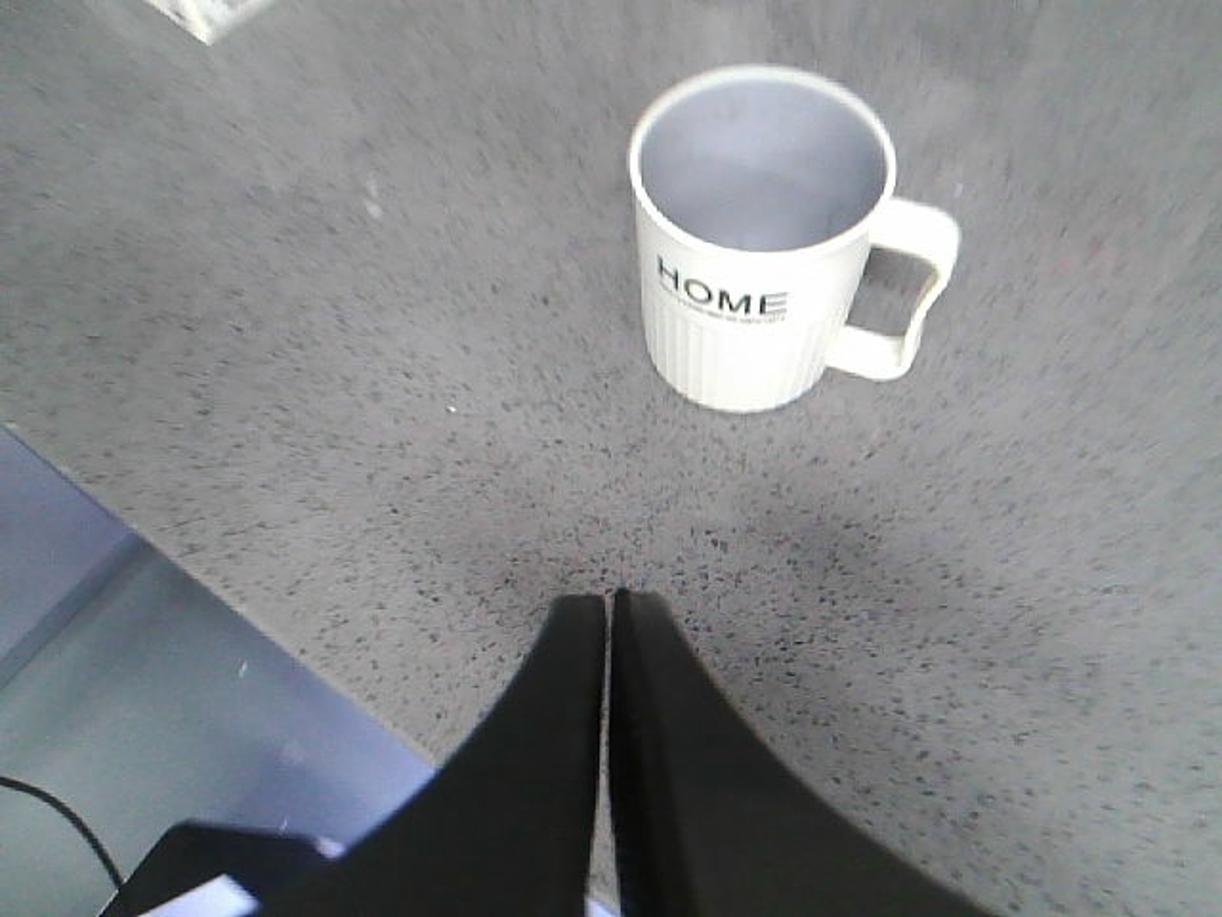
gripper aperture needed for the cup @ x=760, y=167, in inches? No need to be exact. Around 4 in.
